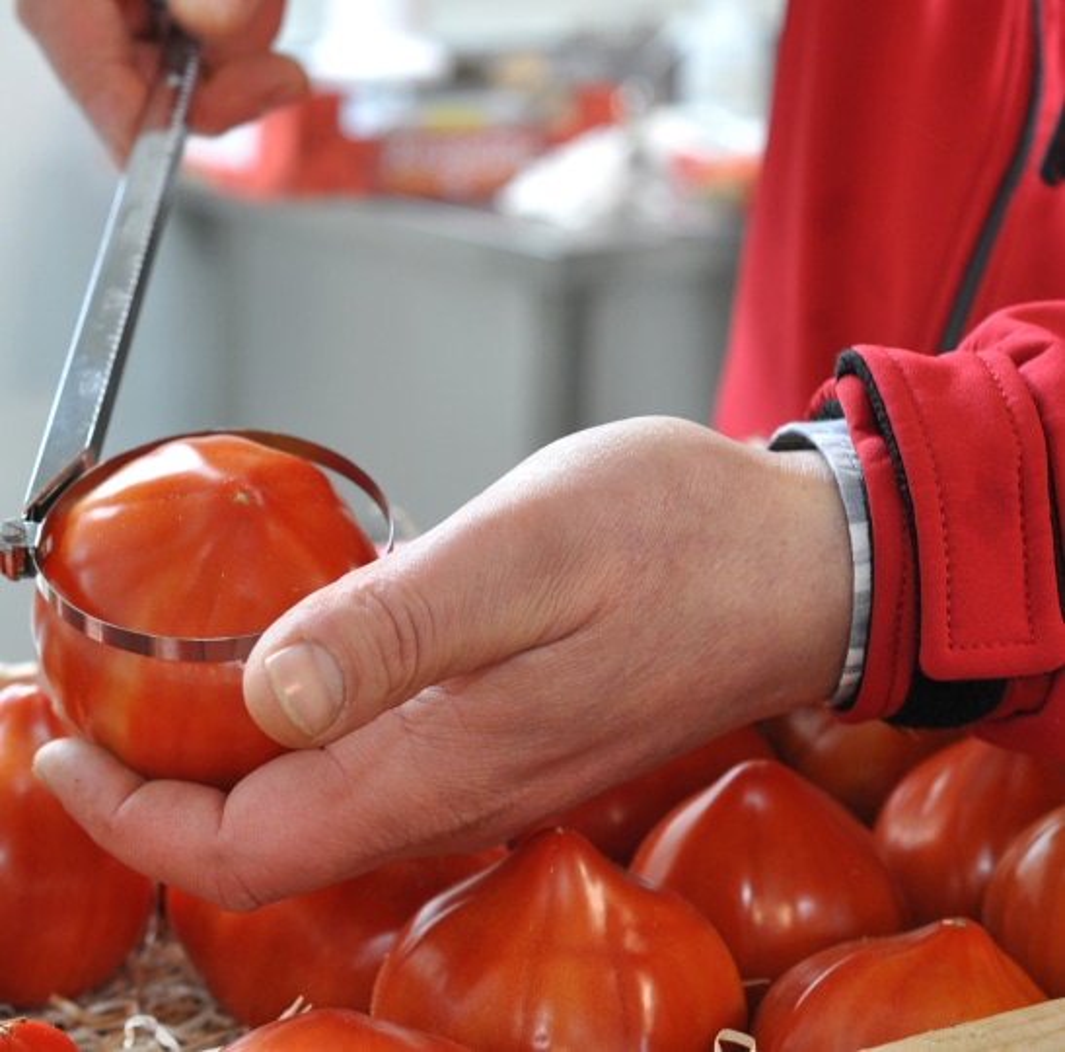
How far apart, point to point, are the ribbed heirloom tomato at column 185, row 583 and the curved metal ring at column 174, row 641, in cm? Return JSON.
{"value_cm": 1.6}
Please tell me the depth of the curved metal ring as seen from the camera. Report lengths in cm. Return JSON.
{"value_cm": 57.3}
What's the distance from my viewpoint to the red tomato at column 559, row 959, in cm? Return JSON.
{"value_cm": 55.5}
